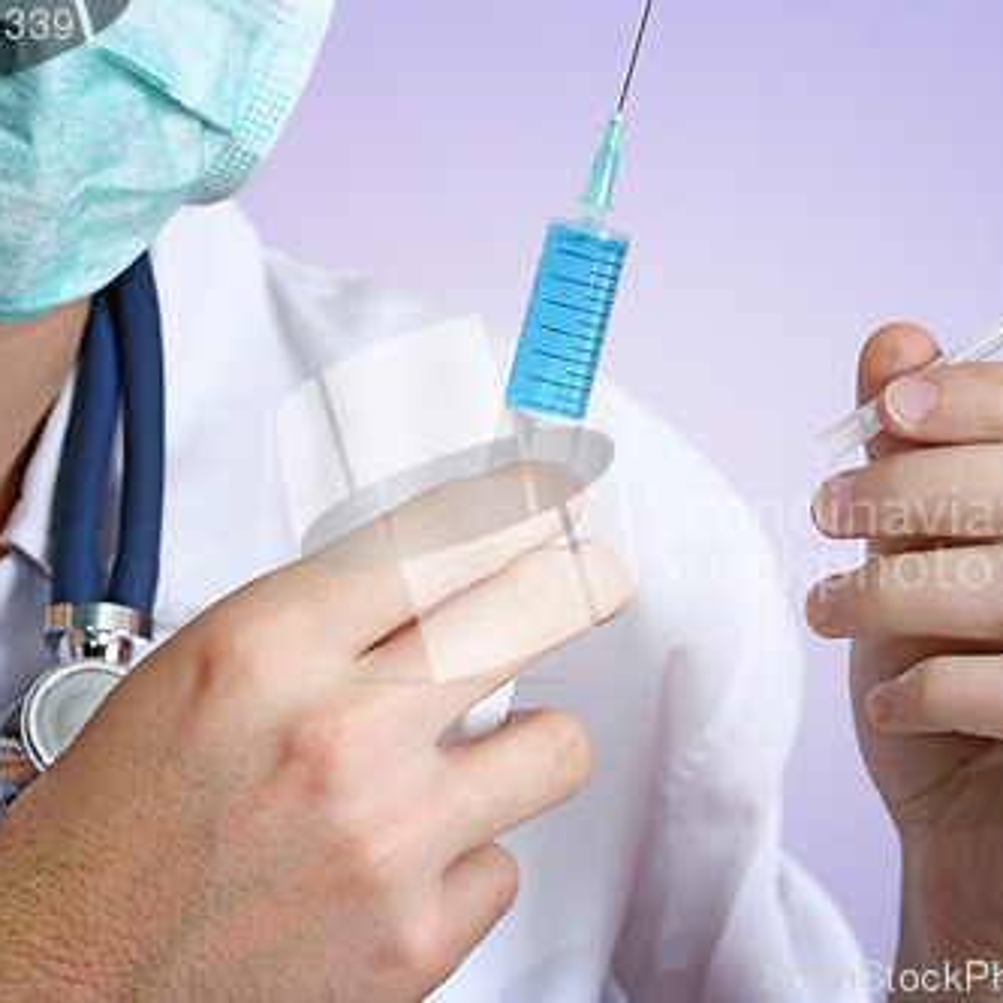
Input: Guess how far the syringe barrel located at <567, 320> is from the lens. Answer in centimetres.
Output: 54.1 centimetres.
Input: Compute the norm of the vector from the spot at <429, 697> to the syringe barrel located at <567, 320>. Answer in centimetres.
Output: 9.7 centimetres.
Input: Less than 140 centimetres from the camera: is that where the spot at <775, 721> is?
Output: Yes.
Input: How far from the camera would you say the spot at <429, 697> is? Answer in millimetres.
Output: 497 millimetres.
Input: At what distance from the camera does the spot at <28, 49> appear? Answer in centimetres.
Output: 52.2 centimetres.
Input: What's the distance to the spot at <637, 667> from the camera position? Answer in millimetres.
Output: 685 millimetres.
